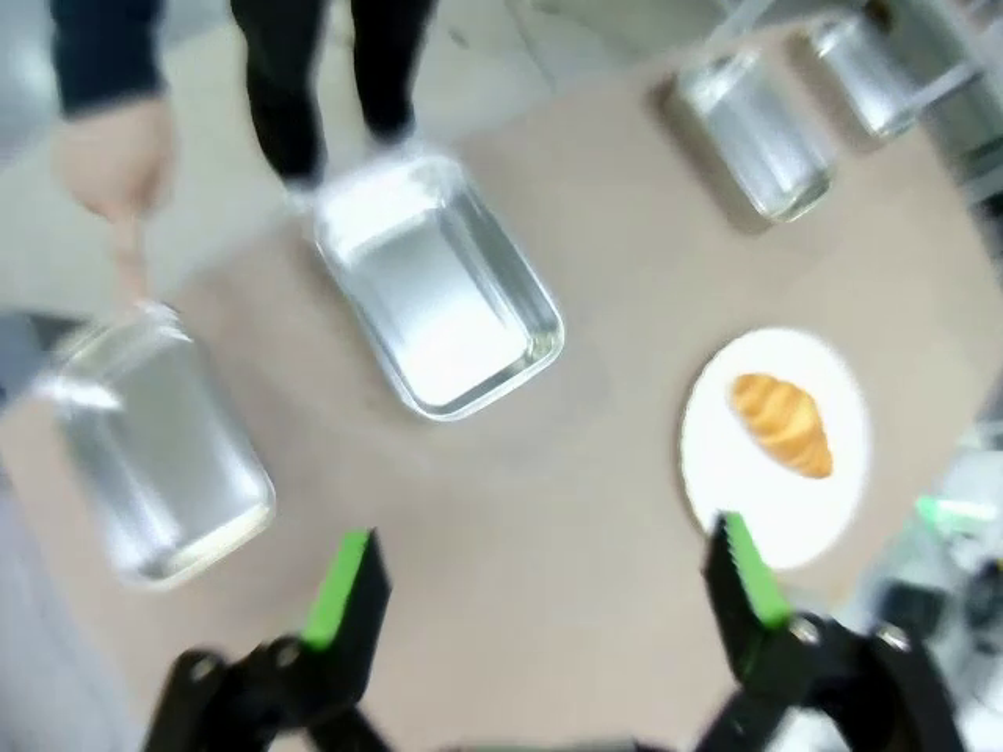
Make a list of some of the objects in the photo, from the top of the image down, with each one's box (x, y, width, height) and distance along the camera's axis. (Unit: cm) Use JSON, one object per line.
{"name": "silver metal tray", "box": [804, 16, 114, 125], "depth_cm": 58.6}
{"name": "silver metal tray", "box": [674, 52, 158, 170], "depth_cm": 54.1}
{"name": "silver metal tray", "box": [317, 149, 247, 272], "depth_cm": 44.7}
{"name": "silver metal tray", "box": [42, 306, 232, 280], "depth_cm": 38.8}
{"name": "white round plate", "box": [680, 329, 191, 241], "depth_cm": 48.8}
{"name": "croissant", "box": [732, 373, 100, 105], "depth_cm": 46.2}

